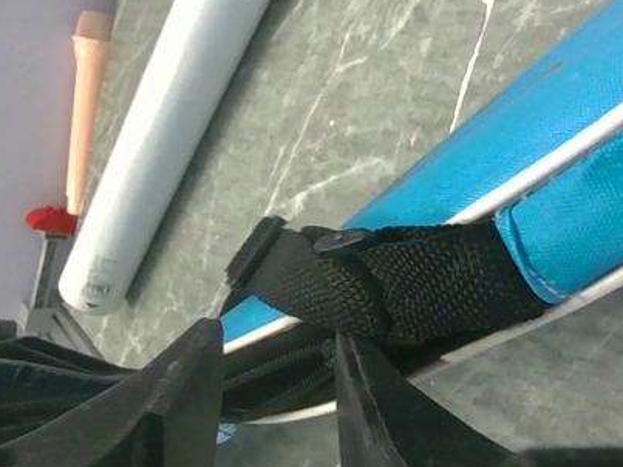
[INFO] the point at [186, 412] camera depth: 0.106 m
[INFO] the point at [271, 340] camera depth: 0.173 m
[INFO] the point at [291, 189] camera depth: 0.487 m
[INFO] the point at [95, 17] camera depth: 0.749 m
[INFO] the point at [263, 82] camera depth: 0.521 m
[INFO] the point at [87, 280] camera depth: 0.648 m
